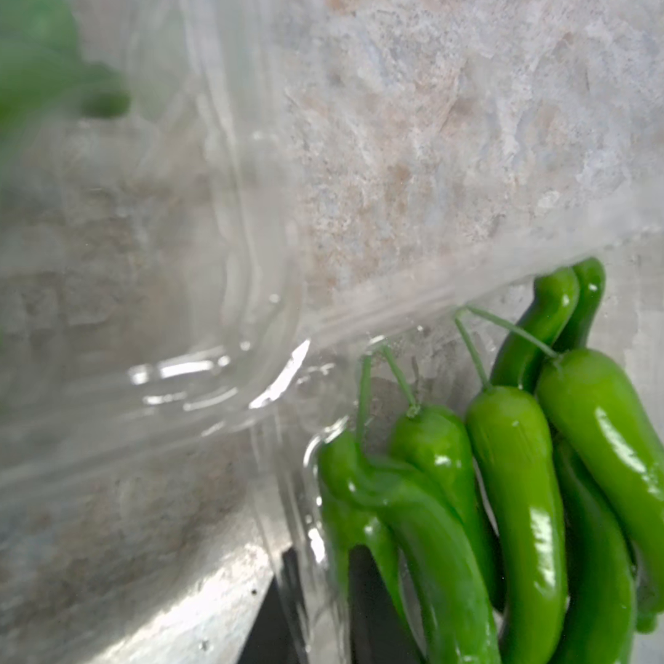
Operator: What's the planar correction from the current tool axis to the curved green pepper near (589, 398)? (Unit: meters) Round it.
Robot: Go 0.07 m right and 0.02 m up.
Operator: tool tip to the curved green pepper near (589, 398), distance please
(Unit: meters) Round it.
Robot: That's about 0.08 m.
